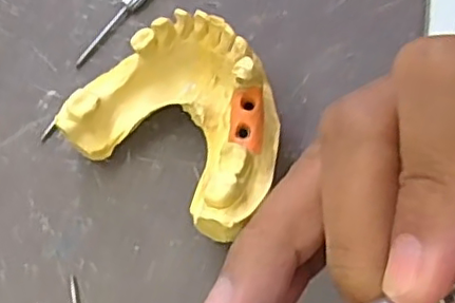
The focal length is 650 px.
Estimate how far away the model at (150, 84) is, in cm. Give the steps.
Edges: (76, 89), (257, 209)
Actual span: about 7.1 cm
Span in pixels = sqrt((257 - 76)^2 + (209 - 89)^2) = 217 px
Distance from the camera = focal length * actual span / span in pixels = 650 * 7.1 / 217 = 21.3 cm
